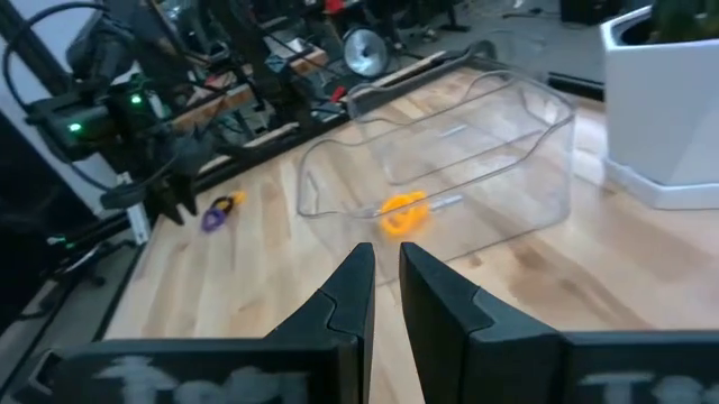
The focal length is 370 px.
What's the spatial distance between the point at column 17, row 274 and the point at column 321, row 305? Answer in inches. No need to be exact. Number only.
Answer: 140
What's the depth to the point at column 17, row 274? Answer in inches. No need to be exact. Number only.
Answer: 103
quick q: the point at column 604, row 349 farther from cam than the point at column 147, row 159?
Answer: No
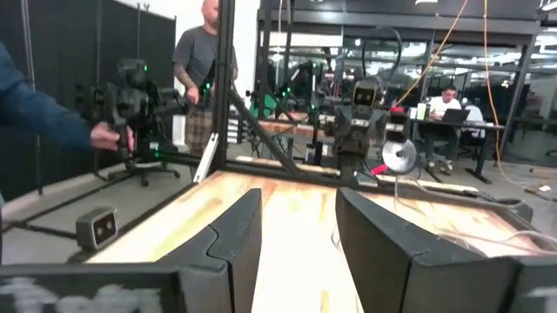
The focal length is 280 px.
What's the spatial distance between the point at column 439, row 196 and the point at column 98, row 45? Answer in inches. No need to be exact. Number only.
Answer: 122
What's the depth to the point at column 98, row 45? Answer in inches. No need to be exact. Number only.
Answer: 106
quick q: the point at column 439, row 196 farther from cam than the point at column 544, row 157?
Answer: No
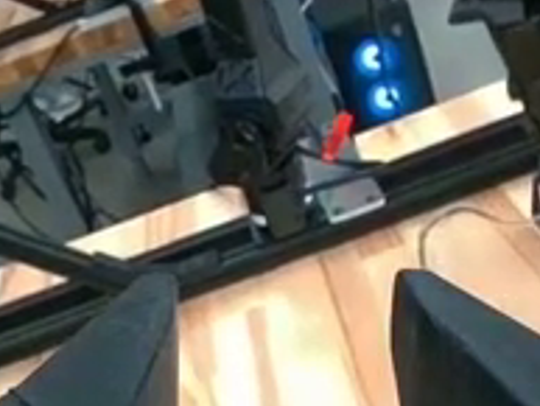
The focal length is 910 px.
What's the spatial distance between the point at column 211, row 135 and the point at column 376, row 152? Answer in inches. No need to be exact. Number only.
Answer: 8
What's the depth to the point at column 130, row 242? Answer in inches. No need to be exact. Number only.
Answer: 36
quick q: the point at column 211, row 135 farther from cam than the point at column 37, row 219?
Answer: No
